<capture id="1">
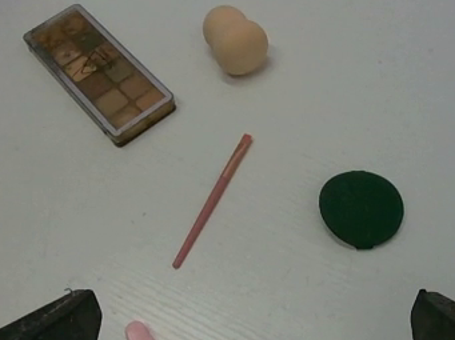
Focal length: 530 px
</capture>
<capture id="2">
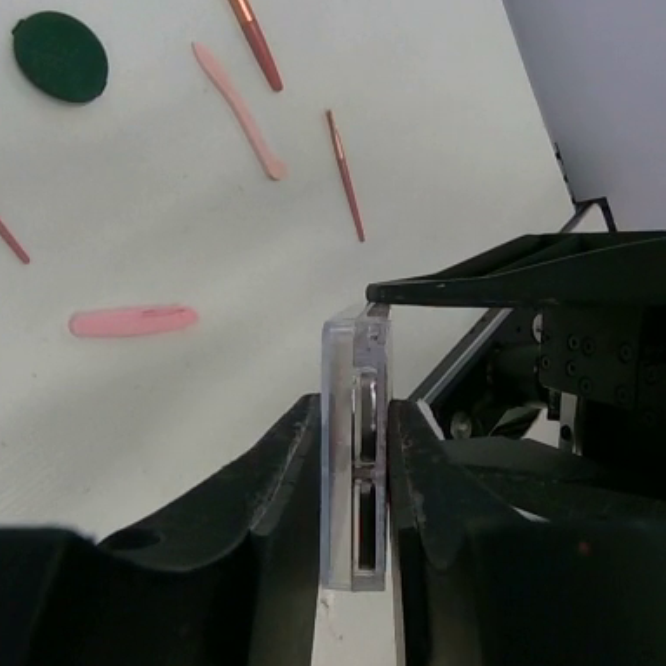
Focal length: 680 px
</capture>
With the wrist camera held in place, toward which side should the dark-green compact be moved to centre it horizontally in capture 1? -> left
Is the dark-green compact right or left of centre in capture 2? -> left
